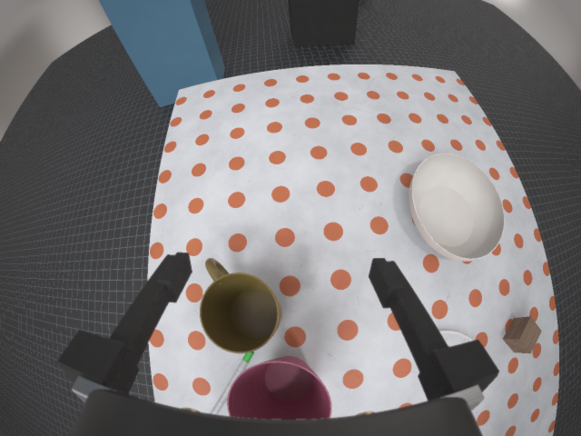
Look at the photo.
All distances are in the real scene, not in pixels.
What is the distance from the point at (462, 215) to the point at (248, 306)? roughly 30.6 centimetres
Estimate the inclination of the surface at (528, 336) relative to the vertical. roughly 90 deg
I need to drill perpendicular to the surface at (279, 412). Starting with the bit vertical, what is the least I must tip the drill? roughly 82 deg
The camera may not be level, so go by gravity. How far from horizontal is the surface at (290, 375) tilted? roughly 0 deg
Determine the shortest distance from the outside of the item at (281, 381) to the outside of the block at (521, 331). roughly 25.7 centimetres
